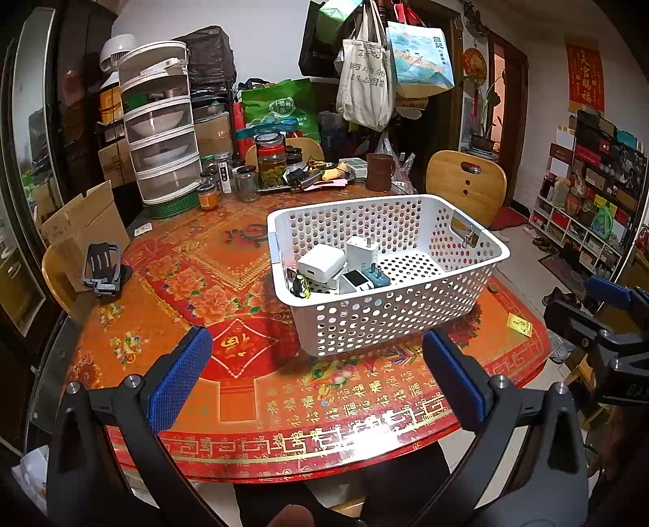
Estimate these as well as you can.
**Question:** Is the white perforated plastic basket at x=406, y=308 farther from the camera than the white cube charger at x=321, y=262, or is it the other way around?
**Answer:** the white cube charger

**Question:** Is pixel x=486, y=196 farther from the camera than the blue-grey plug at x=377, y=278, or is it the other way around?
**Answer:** pixel x=486, y=196

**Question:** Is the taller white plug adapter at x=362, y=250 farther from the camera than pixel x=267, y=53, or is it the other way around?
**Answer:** pixel x=267, y=53

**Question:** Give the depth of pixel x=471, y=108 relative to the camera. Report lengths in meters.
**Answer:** 1.725m

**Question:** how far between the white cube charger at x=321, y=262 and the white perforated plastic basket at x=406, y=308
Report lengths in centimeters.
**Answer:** 15.2cm

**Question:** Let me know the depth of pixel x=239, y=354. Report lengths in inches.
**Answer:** 12.4in

